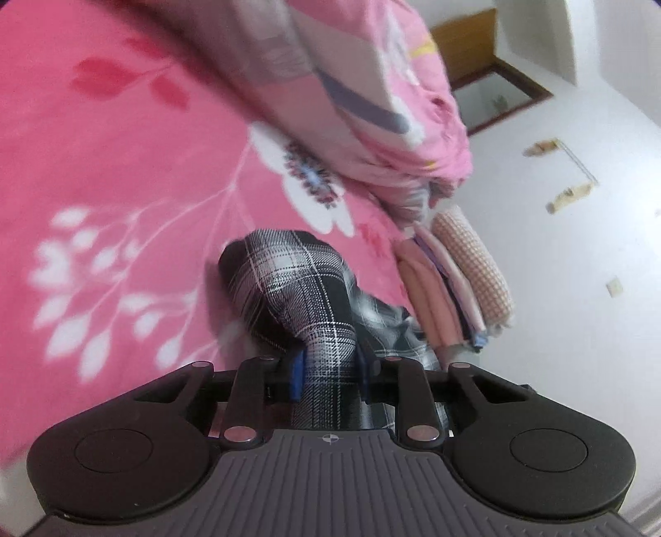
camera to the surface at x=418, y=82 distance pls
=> 0.530 m.
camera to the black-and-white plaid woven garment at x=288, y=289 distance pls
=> 0.144 m.
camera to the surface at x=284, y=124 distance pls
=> 0.396 m.
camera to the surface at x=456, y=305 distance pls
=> 0.619 m.
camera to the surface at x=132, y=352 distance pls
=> 0.109 m.
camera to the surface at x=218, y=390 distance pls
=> 0.087 m.
